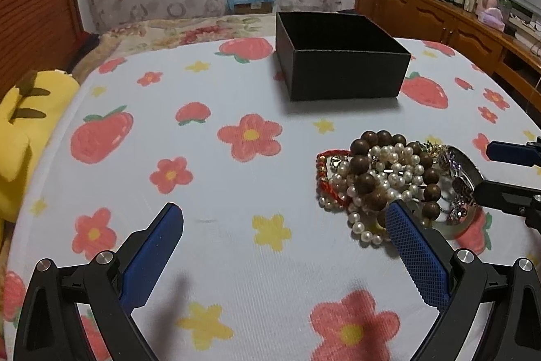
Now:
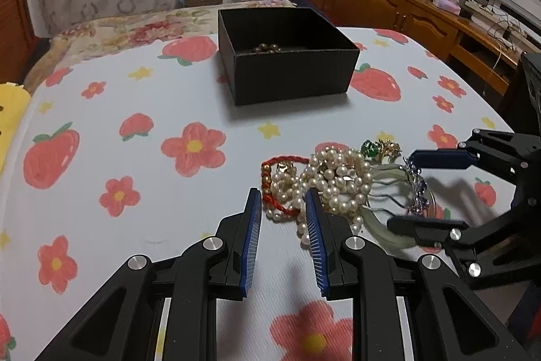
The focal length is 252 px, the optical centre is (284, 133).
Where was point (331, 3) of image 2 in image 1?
[379, 17]
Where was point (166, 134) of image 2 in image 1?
[223, 122]
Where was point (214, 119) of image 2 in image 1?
[271, 112]
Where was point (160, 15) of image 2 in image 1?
[211, 20]
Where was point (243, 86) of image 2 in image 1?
[301, 82]
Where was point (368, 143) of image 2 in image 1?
[418, 144]
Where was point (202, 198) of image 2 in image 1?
[256, 183]
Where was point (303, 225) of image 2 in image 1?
[354, 215]
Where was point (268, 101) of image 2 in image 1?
[324, 99]
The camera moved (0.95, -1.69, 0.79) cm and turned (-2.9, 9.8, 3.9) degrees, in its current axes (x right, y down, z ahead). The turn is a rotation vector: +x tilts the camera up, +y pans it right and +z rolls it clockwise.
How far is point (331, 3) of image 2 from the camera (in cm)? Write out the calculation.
Same point in image 1: (379, 17)
Lens distortion: too large to triangulate
Depth by eye ≈ 189.0 cm
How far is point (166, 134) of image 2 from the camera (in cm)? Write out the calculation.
Same point in image 1: (223, 122)
Lens distortion: too large to triangulate
Depth by eye ≈ 20.5 cm
